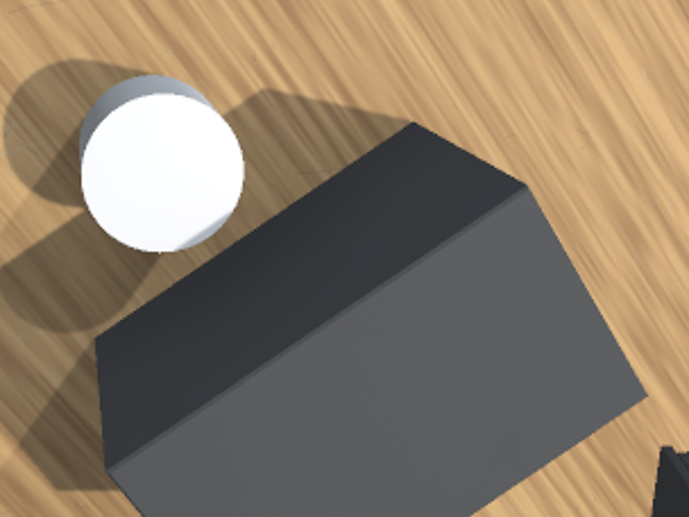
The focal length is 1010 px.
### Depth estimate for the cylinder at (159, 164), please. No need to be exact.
That's 257 millimetres.

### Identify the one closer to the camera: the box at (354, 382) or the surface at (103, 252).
The box at (354, 382) is closest.

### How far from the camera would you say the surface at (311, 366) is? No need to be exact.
Looks like 235 millimetres.

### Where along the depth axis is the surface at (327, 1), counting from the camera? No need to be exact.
Looks like 289 millimetres.

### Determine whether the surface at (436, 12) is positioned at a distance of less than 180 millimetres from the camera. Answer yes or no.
no

